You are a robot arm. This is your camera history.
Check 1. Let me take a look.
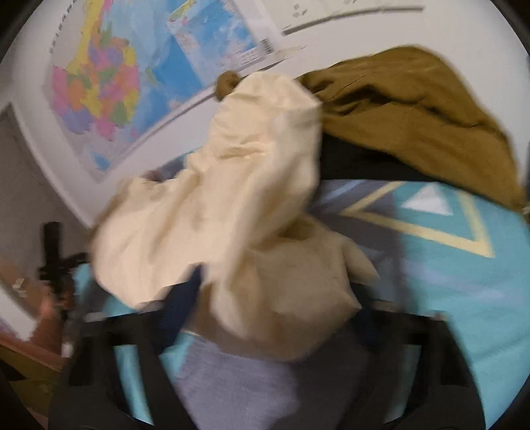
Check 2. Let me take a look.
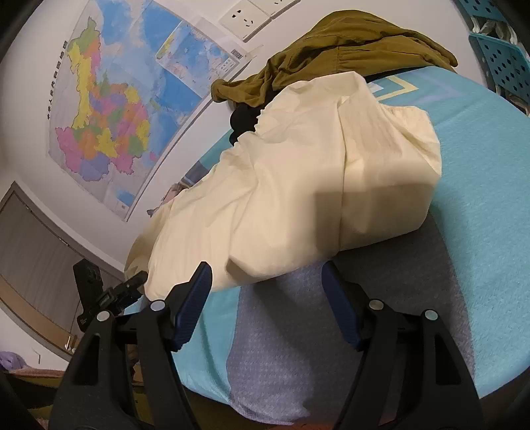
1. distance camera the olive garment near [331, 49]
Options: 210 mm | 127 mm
210 mm
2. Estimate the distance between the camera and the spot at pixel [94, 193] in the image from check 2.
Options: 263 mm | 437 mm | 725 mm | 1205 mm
725 mm
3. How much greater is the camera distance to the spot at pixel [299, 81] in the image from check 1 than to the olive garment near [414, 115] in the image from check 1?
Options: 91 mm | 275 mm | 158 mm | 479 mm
91 mm
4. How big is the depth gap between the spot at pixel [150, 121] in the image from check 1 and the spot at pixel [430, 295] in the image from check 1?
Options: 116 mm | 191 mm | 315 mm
315 mm
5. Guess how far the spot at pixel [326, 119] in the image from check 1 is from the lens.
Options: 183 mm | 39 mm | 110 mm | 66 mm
183 mm
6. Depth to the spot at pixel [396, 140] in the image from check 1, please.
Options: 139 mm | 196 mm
139 mm
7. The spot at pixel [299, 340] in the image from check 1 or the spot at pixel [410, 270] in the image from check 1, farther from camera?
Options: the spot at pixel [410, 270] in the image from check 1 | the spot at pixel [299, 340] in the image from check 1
the spot at pixel [410, 270] in the image from check 1
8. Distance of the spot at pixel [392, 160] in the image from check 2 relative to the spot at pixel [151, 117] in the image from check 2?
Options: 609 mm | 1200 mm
609 mm
